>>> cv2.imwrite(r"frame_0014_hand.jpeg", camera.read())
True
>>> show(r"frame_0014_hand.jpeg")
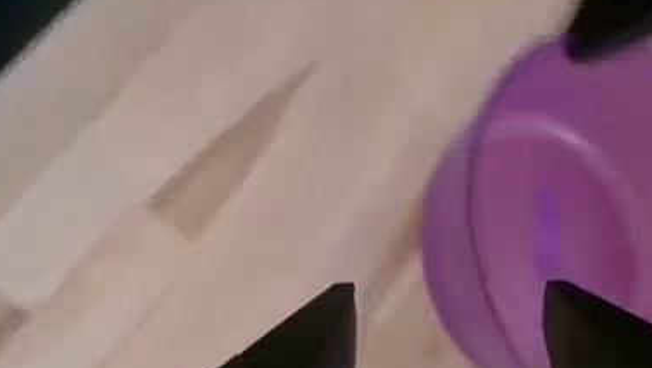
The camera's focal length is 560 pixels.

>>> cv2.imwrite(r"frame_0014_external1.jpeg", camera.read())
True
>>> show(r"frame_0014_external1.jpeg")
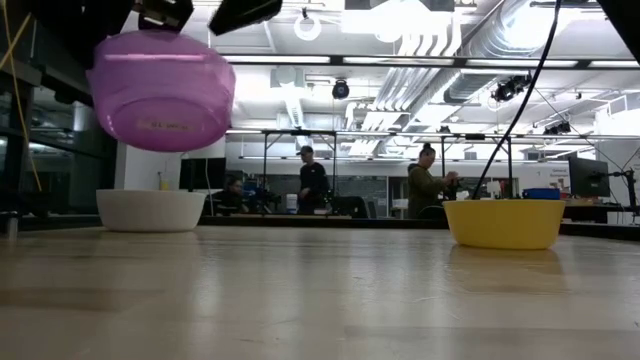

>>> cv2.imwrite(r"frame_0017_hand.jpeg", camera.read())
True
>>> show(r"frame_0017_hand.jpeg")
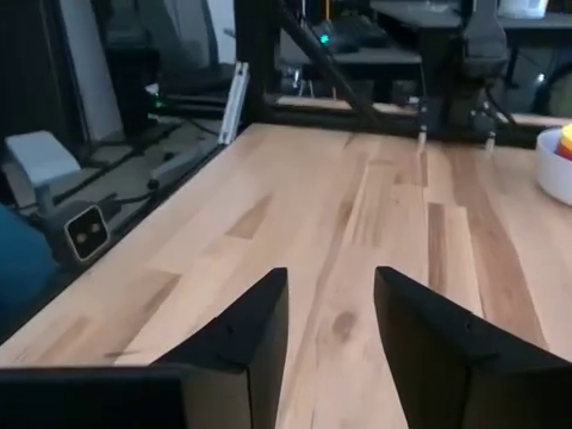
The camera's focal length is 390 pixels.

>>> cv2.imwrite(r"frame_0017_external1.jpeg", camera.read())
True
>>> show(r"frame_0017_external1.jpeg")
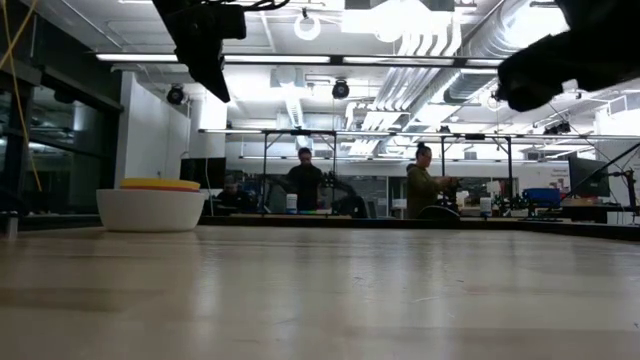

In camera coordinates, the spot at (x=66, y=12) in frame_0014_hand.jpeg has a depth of 0.328 metres.
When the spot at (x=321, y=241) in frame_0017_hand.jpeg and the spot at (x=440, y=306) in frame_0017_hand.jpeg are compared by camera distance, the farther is the spot at (x=321, y=241) in frame_0017_hand.jpeg.
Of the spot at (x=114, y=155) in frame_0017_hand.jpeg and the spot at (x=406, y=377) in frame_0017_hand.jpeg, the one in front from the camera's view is the spot at (x=406, y=377) in frame_0017_hand.jpeg.
